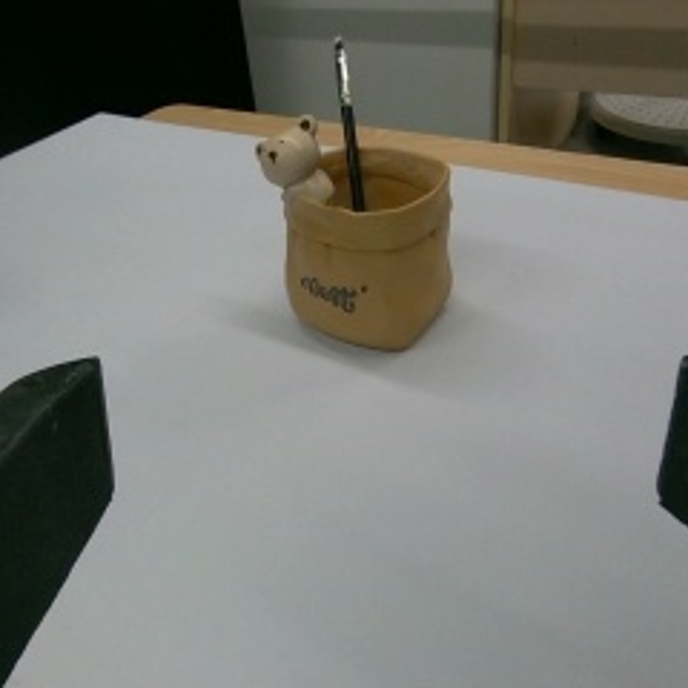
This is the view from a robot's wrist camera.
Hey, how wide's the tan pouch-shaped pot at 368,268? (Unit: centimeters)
Approximately 7.4 cm.
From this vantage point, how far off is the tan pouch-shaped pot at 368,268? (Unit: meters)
Approximately 0.276 m.
